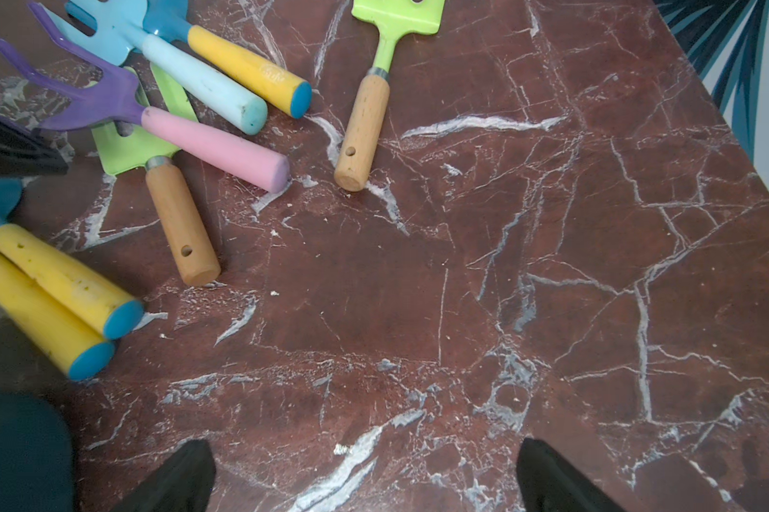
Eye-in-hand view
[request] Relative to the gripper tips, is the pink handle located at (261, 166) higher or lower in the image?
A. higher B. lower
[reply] A
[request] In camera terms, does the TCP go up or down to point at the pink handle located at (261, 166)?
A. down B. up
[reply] B
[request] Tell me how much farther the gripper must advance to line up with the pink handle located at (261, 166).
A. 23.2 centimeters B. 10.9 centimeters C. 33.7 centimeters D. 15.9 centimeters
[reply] D
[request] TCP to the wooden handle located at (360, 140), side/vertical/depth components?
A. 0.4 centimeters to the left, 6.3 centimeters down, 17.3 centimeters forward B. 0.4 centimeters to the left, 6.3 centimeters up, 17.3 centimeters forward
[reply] B
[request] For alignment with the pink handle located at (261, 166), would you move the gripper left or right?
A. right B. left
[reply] B
